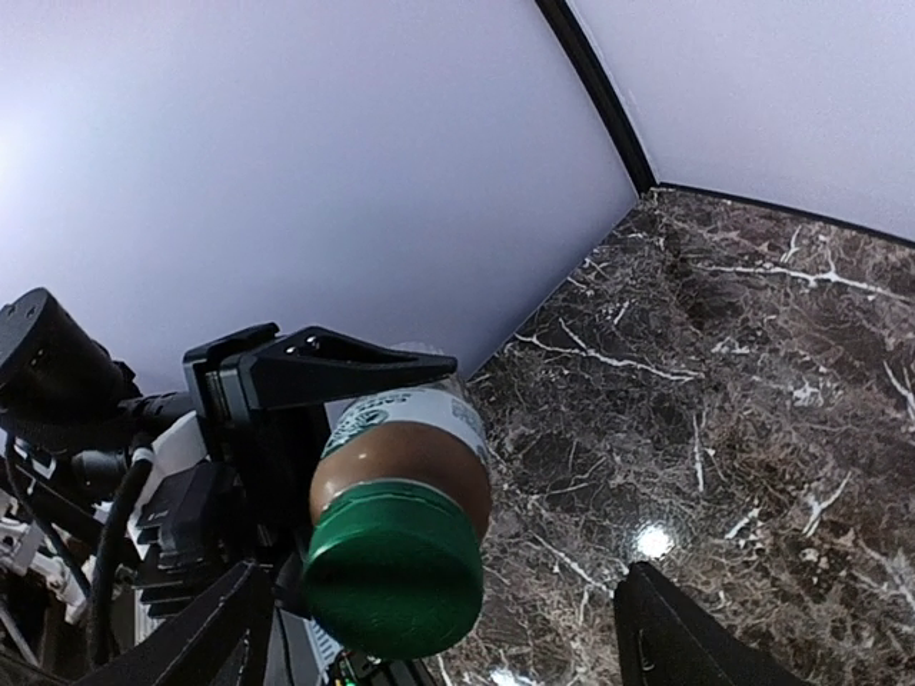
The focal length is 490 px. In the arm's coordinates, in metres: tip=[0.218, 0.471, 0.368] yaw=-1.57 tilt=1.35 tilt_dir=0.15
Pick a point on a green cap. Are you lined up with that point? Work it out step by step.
Green cap: at (395, 572)
Going straight down, the gripper lands at: (445, 592)
Gap right in the image ≈ -0.008 m
Gap up in the image ≈ 0.003 m
Image right, in the arm's axes = (cos(yaw), sin(yaw)) = (cos(-1.57), sin(-1.57)) = (0.001, -1.000)
Image up, in the arm's axes = (-sin(yaw), cos(yaw)) = (1.000, 0.001)
Move = gap right · image right + gap up · image up = -0.008 · (0.001, -1.000) + 0.003 · (1.000, 0.001) = (0.003, 0.008) m
Target = tip + move = (0.218, 0.471) + (0.003, 0.008) = (0.221, 0.479) m
Distance to move = √(0.003² + 0.008²) = 0.009 m
Lined up (within 0.02 m)? 0.009 < 0.02, so yes
